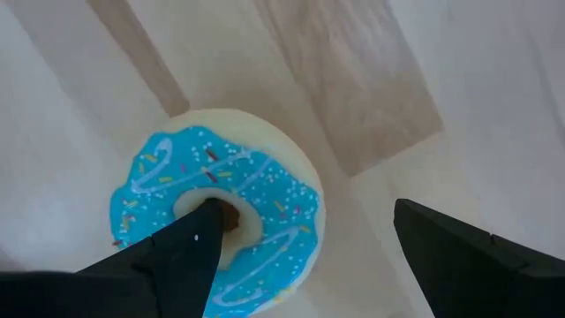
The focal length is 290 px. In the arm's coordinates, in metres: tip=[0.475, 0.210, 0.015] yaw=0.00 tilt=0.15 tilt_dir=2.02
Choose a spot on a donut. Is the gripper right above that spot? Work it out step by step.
Donut: at (218, 155)
Going straight down, the gripper lands at: (311, 209)
Error right in the picture ~ -0.032 m
Error up in the picture ~ 0.022 m
Picture right, in the arm's axes = (cos(yaw), sin(yaw)) = (cos(0.00), sin(0.00)) = (1.000, 0.000)
Picture up, in the arm's axes = (-sin(yaw), cos(yaw)) = (0.000, 1.000)
Move = error right * picture right + error up * picture up = -0.032 * (1.000, 0.000) + 0.022 * (0.000, 1.000) = (-0.032, 0.022) m
Goal = tip + move = (0.475, 0.210) + (-0.032, 0.022) = (0.443, 0.232) m
Distance to move = sqrt((-0.032)**2 + 0.022**2) = 0.039 m
Lined up (within 0.02 m)? 0.039 >= 0.02, so no
